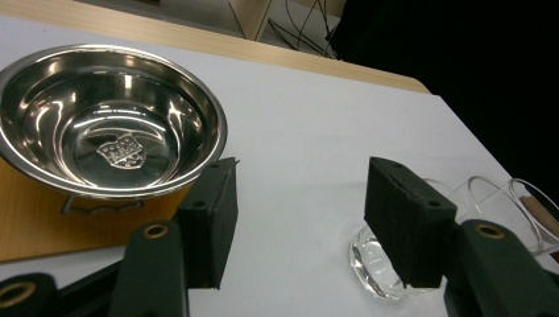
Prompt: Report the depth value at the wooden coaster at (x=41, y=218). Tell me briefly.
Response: The depth is 17.0 cm.

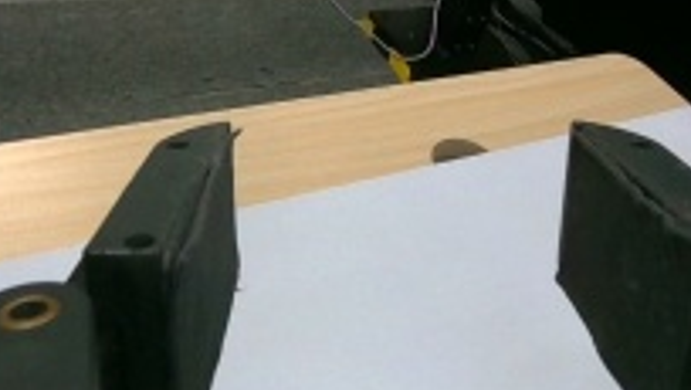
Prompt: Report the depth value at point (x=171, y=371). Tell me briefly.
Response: The depth is 7.5 cm.

